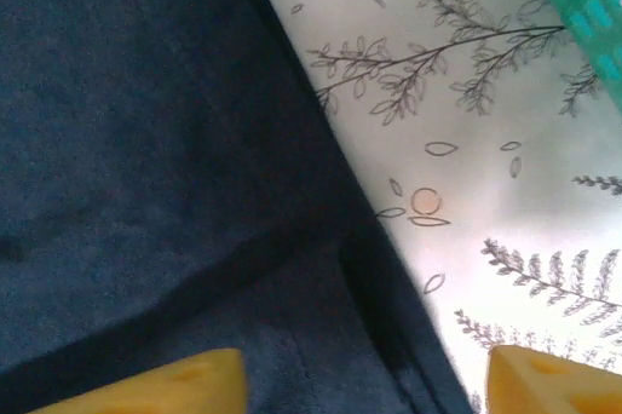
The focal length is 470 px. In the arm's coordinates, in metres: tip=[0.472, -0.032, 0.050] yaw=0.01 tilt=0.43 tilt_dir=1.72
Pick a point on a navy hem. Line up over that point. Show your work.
Navy hem: pixel (114, 118)
Where the gripper would land: (372, 324)
Error right in the picture ≈ -0.068 m
Error up in the picture ≈ 0.056 m
Picture right, in the arm's axes = (cos(yaw), sin(yaw)) = (cos(0.01), sin(0.01)) = (1.000, 0.010)
Picture up, in the arm's axes = (-sin(yaw), cos(yaw)) = (-0.010, 1.000)
Move = error right · picture right + error up · picture up = -0.068 · (1.000, 0.010) + 0.056 · (-0.010, 1.000) = (-0.069, 0.055) m
New position = tip + move = (0.472, -0.032) + (-0.069, 0.055) = (0.403, 0.023) m
Distance to move = √((-0.069)² + 0.055²) = 0.088 m
Already lined up (within 0.02 m)? 0.088 ≥ 0.02, so no
